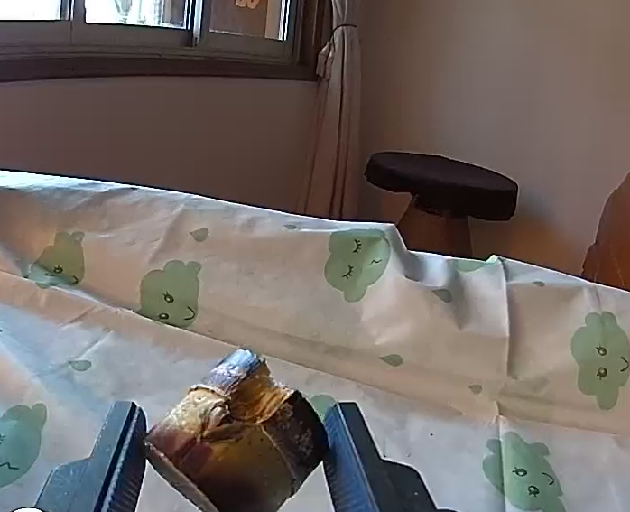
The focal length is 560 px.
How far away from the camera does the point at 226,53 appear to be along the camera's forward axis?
6.173 ft

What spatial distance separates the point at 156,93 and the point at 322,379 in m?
1.487

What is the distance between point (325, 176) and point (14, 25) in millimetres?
1467

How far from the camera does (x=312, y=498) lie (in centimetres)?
22.6

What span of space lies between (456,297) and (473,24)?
226.2 cm

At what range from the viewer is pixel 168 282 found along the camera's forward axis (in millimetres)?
359

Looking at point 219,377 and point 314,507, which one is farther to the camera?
point 314,507

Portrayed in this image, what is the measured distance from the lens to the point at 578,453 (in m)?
0.277

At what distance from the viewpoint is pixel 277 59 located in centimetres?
214.9

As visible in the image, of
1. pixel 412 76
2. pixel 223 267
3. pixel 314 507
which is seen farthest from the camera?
pixel 412 76

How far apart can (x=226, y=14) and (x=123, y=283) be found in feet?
6.031

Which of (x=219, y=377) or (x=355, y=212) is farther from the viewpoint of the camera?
(x=355, y=212)

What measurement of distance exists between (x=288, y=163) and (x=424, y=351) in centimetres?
204.8

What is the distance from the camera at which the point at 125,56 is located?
4.776 ft

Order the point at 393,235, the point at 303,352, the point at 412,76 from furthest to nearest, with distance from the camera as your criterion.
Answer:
1. the point at 412,76
2. the point at 393,235
3. the point at 303,352

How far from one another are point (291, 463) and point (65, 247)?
0.329 metres

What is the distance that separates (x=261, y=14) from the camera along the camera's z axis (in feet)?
6.994

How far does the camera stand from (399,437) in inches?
10.96

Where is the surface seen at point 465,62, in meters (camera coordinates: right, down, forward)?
(0.689, -0.853, 2.311)

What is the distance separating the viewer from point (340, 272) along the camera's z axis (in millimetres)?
364

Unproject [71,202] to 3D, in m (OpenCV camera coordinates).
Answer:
(-0.187, -0.043, 0.398)

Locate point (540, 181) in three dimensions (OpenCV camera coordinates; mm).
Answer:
(994, -327, 2277)
